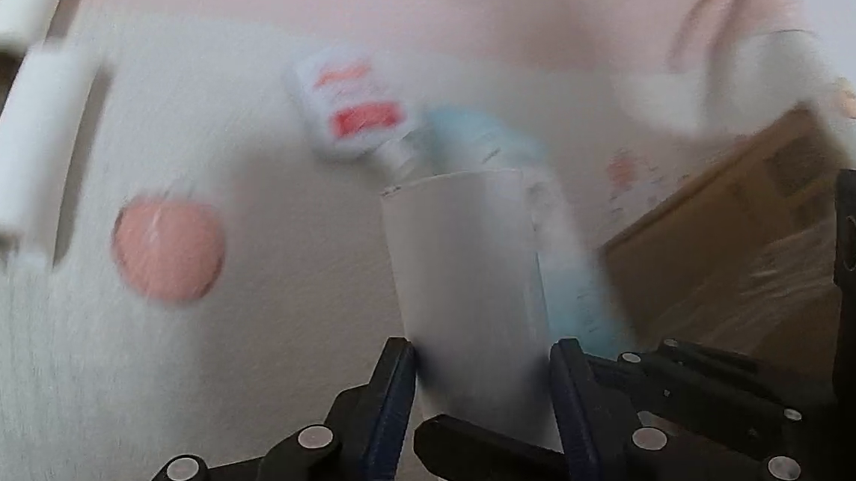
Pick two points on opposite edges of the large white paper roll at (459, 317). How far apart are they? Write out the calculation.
Real span ~ 3.8 cm
Endpoints: (404, 325), (544, 305)
Span in pixels = sqrt((544 - 404)**2 + (325 - 305)**2) = 141 px
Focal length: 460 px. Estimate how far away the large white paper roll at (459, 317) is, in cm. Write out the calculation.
Distance = focal length * real span / span in pixels = 460 * 3.8 / 141 = 12.4 cm
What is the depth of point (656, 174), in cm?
46.7
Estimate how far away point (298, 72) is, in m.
0.245
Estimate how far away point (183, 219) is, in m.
0.176
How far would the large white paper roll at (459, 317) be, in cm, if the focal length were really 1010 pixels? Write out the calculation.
Distance = focal length * real span / span in pixels = 1010 * 3.8 / 141 = 27.2 cm
